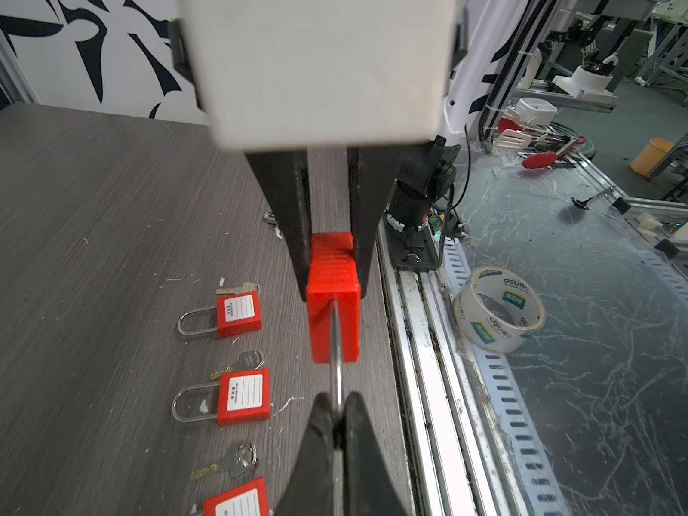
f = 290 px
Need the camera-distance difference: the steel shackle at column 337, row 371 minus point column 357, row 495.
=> 3.5 cm farther.
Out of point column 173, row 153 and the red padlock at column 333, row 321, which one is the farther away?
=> Point column 173, row 153, I'd say.
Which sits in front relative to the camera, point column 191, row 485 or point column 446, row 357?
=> It's point column 191, row 485.
